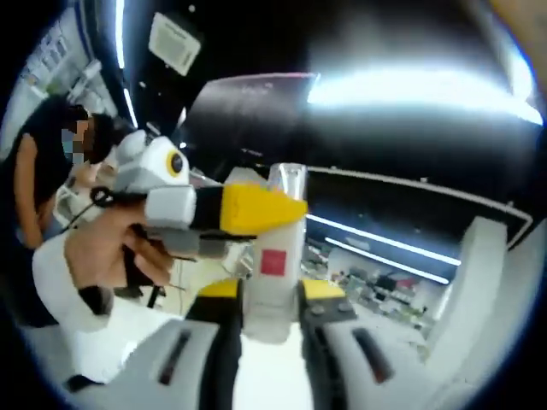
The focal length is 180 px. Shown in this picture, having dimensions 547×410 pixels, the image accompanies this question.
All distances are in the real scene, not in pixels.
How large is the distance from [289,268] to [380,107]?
207.5 cm

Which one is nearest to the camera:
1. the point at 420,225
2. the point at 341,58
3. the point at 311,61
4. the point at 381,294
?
the point at 341,58

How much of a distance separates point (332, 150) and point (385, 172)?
90.0cm

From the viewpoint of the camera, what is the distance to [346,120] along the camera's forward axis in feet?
6.415

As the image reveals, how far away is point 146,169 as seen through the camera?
0.419 ft

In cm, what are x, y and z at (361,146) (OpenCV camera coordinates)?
(122.3, -77.4, 215.7)

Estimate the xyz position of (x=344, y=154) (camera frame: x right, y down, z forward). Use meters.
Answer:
(1.106, -0.747, 2.525)

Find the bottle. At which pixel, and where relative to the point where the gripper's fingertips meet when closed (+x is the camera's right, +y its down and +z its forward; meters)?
(273, 273), offset (-0.011, -0.014, -0.030)

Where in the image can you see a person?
(51, 171)

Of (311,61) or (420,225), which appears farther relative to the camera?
(420,225)

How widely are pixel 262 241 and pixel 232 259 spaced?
3643 millimetres

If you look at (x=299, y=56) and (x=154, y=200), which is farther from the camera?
(x=299, y=56)

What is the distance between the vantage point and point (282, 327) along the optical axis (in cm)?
8.7

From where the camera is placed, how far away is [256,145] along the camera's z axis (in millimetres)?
499

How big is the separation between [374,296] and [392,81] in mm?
4684

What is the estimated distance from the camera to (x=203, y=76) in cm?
221.0

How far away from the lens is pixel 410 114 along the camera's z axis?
1.246 m

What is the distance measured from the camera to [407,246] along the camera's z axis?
3.337m

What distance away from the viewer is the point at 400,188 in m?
2.249
